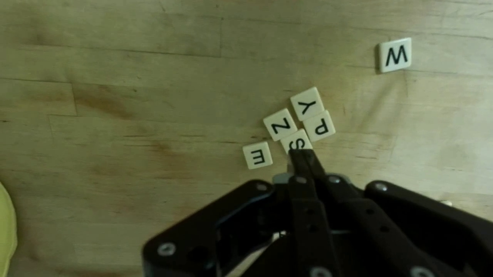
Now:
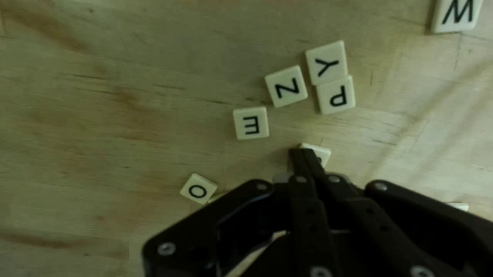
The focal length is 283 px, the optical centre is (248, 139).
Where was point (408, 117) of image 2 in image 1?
[380, 135]
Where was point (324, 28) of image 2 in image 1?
[301, 79]
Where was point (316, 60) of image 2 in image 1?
[298, 103]
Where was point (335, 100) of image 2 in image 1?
[319, 130]
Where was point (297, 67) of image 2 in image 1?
[285, 109]
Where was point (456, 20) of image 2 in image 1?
[395, 62]
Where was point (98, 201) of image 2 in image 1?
[143, 232]
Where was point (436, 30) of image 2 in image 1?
[383, 70]
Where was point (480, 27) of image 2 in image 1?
[417, 64]
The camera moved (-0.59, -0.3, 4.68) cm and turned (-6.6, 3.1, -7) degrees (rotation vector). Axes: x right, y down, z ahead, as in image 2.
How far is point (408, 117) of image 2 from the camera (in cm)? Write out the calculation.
Match in image 1: (380, 135)
Lens distortion: small
With the camera's turn undone = (380, 135) rotated by (6.6, -3.1, 7) degrees = (364, 118)
Parallax in x = 364 - 408 = -44 px
Pixels from centre = 364 - 248 = 116 px
Depth = (focal length * move right - pixels from centre * move ahead) / parallax = (283 * (-0.59) - 116 * 4.68) / (-44) = (-166.97 - 542.88) / (-44) = -709.85 / (-44) = 16.1 cm
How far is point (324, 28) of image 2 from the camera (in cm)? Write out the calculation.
Match in image 1: (301, 79)
Lens distortion: small
With the camera's turn undone = (301, 79) rotated by (6.6, -3.1, 7) degrees = (296, 51)
Parallax in x = 296 - 324 = -28 px
Pixels from centre = 296 - 248 = 48 px
Depth = (focal length * move right - pixels from centre * move ahead) / parallax = (283 * (-0.59) - 48 * 4.68) / (-28) = (-166.97 - 224.64) / (-28) = -391.61 / (-28) = 14.0 cm
